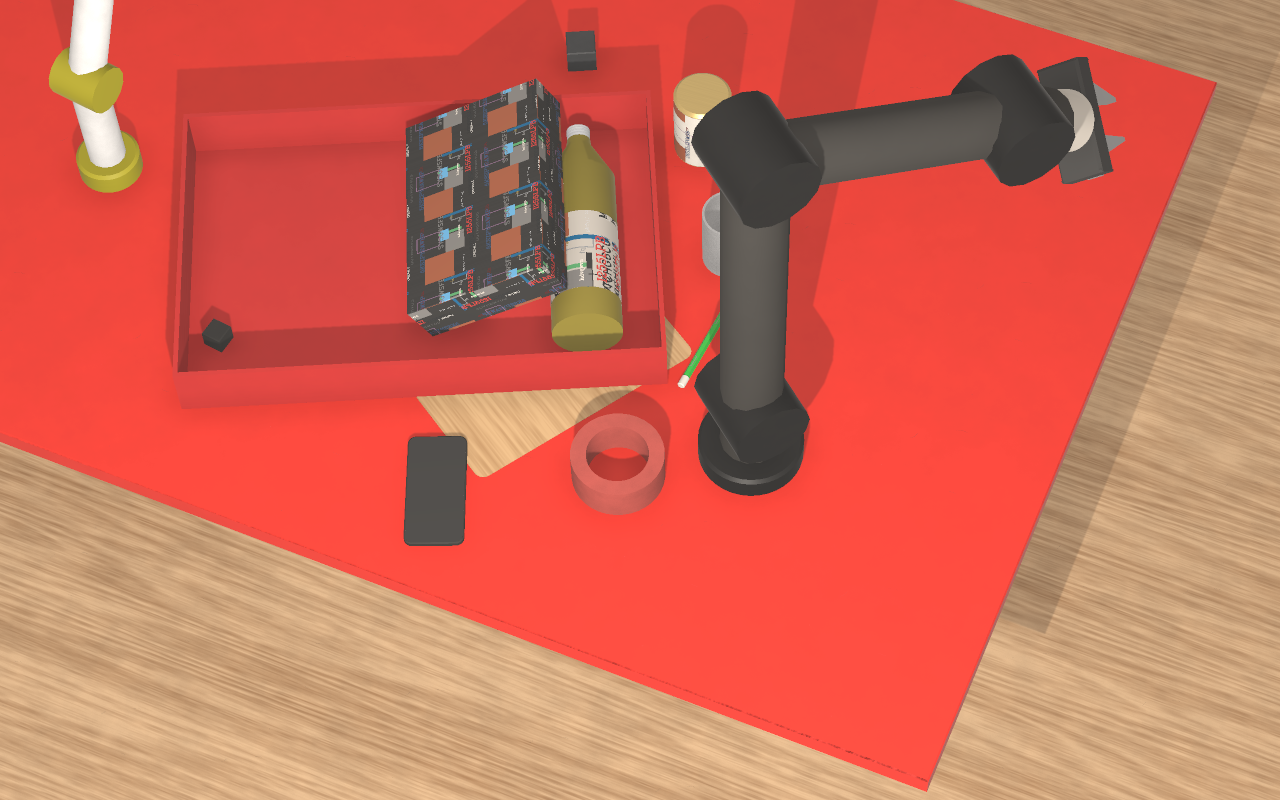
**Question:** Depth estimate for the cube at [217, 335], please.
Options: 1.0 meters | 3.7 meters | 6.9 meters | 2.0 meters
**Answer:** 3.7 meters

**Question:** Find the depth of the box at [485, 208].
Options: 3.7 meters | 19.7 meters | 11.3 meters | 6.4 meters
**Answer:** 3.7 meters

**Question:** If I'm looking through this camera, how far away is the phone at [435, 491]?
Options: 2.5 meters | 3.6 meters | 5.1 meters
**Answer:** 3.6 meters

